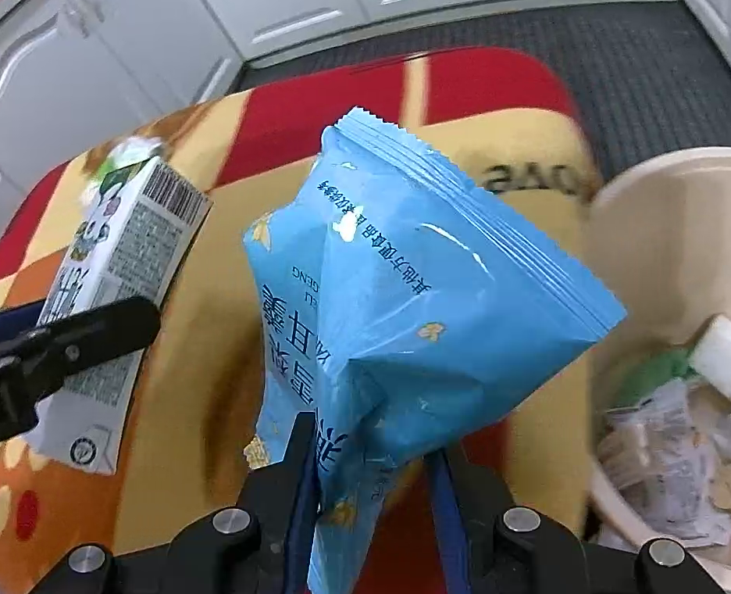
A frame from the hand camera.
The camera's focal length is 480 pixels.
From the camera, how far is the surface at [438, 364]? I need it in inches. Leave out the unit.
3
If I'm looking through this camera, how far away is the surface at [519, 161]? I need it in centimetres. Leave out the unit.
21
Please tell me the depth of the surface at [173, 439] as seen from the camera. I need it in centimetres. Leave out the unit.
20
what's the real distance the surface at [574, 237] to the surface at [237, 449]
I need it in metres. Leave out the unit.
0.17
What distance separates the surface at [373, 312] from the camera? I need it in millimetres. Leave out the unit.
84
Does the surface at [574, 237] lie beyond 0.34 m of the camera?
No
